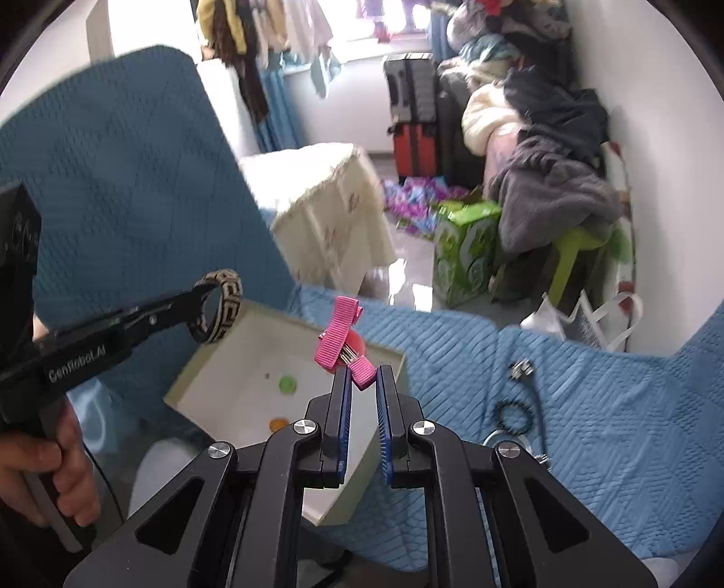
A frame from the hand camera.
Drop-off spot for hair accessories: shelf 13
From where the camera sits, does the spot at pixel [373, 173] lie nearer than the spot at pixel [391, 126]? Return JSON.
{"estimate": true}
Which is farther away in this picture, the green carton at [465, 253] or the box at [213, 357]? Return JSON.
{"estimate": "green carton"}
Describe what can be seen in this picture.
Robot grippers hold hair accessories over a blue quilted cover with an open box on it, in a cluttered room with piled clothes and suitcases.
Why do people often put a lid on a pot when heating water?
A lid traps heat, so the water boils faster.
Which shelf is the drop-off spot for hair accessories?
Shelf 13
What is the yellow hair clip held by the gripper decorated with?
The clip is pink, with a ribbon bow.
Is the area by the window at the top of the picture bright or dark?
Bright
